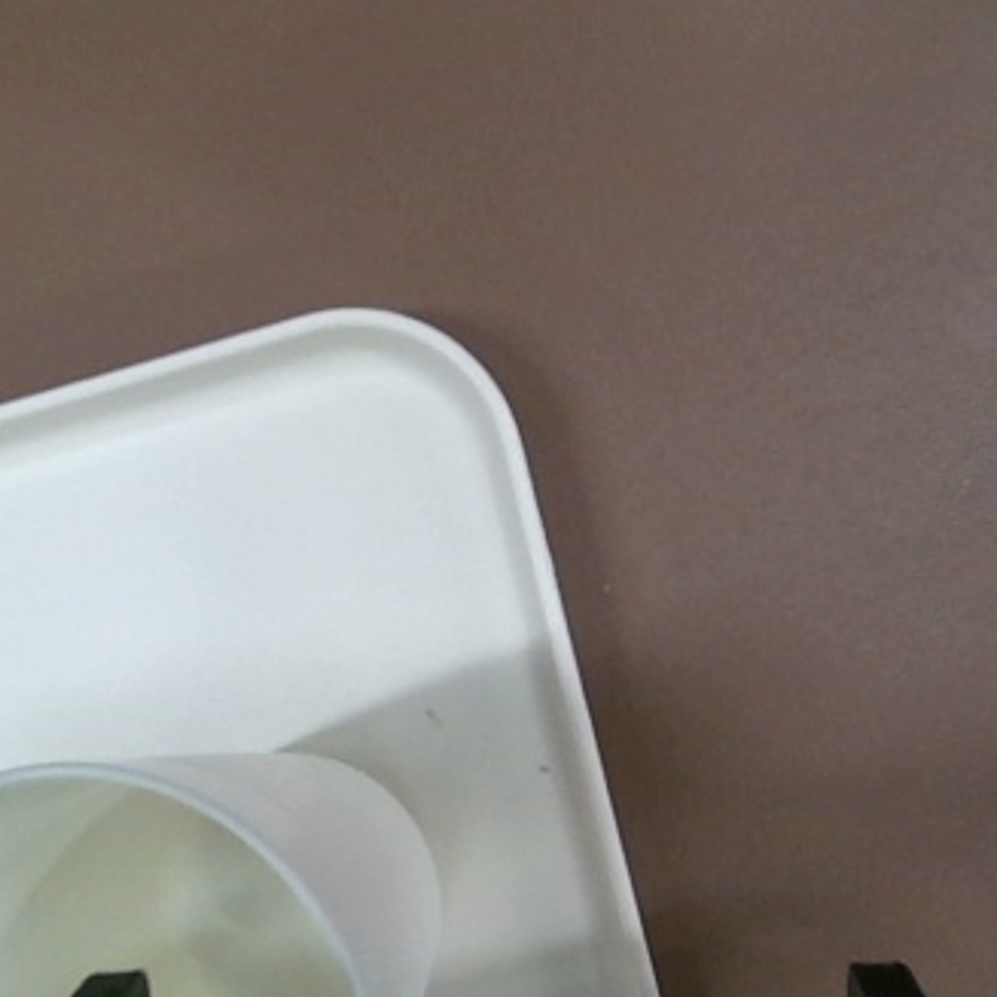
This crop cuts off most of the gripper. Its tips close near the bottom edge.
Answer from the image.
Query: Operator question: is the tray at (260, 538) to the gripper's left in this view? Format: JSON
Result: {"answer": true}
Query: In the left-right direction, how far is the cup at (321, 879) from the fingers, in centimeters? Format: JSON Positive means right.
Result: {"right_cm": -2.5}
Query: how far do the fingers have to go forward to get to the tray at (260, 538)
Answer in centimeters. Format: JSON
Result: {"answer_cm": 7.6}
